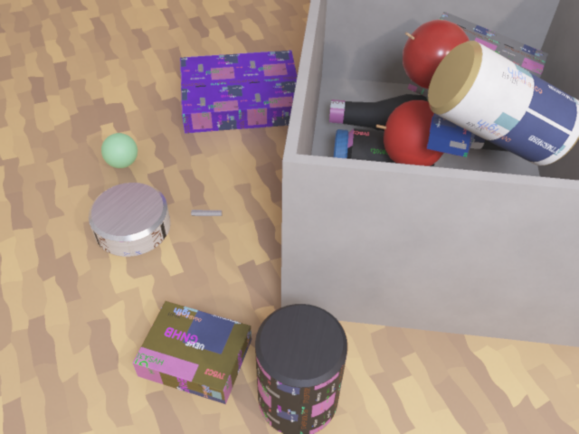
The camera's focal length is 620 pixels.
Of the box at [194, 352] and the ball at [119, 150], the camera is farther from the ball.
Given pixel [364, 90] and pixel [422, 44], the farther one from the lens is pixel [364, 90].
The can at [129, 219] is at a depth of 0.662 meters.
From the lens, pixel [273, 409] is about 0.517 meters away.
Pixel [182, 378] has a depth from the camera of 0.553 meters.
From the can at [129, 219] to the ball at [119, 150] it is 0.108 meters.
